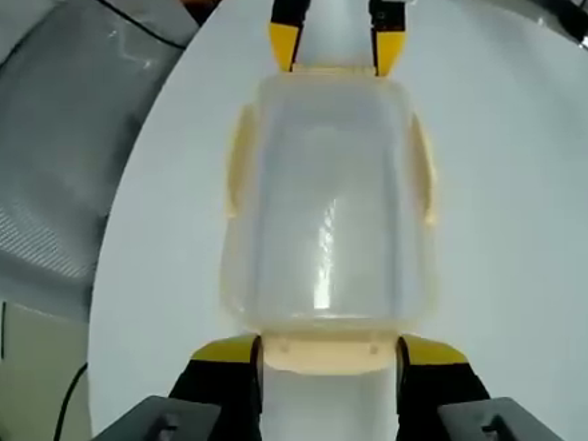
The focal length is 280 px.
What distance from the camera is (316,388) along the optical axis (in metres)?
0.174

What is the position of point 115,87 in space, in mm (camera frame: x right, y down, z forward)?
(-232, -164, 279)

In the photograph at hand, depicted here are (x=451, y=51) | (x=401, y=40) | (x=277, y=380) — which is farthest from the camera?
(x=451, y=51)

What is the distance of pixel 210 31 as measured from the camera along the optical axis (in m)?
0.351

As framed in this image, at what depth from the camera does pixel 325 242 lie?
190mm

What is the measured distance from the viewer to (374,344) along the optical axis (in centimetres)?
11.4

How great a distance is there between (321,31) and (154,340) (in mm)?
406

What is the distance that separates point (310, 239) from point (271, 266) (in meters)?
0.032

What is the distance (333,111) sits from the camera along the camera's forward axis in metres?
0.207

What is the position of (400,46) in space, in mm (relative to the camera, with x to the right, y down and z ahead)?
(70, -121, 159)

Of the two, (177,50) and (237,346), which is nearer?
(237,346)

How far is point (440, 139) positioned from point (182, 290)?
27.1 centimetres

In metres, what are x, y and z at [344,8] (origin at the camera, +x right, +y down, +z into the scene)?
(0.070, -0.340, 0.356)

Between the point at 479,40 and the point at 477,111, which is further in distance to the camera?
the point at 479,40

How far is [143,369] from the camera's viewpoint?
18.3 centimetres

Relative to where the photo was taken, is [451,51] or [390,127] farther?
[451,51]

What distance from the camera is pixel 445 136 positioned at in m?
0.246

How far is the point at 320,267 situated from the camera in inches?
7.27

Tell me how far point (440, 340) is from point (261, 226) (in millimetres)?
158

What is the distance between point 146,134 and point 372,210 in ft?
0.819

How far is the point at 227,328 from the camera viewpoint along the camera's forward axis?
0.637 feet

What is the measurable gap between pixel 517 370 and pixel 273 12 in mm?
335

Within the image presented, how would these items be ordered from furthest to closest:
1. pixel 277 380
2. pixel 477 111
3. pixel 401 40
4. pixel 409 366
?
pixel 477 111, pixel 277 380, pixel 401 40, pixel 409 366
